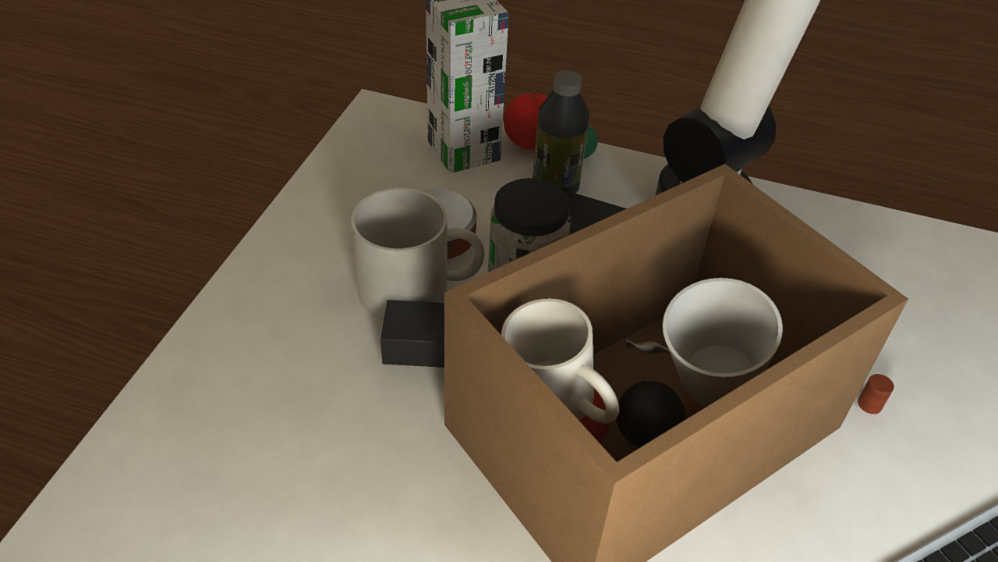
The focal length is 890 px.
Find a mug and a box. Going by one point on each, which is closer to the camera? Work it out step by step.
Mug: pixel (557, 343), depth ≈ 73.6 cm
Box: pixel (465, 80), depth ≈ 97.2 cm
Depths: 73.6 < 97.2
Closer: mug
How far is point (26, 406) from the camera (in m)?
1.59
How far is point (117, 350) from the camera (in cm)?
168.9
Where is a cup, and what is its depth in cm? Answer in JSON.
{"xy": [720, 336], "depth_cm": 76.5}
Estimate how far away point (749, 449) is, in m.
0.69
